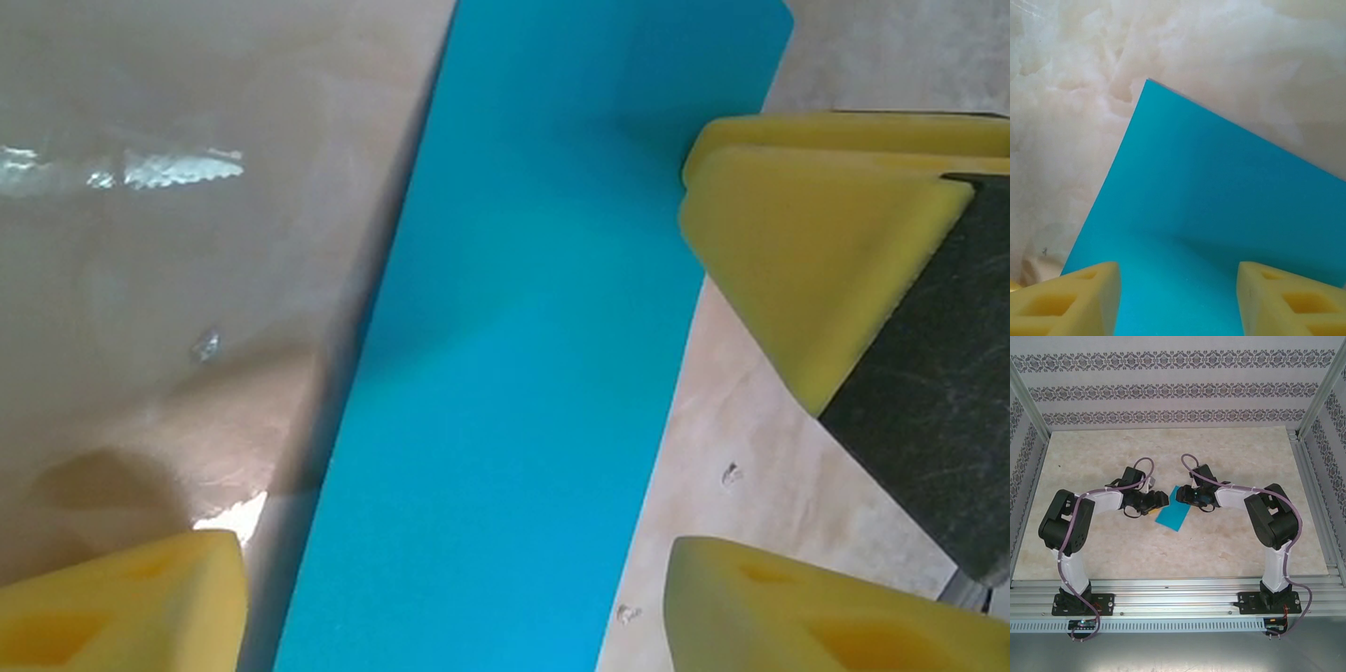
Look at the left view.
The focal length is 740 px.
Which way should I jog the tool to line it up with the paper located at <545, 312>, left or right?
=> Going by the photo, right.
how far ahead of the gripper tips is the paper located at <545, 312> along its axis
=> Approx. 5.4 cm.
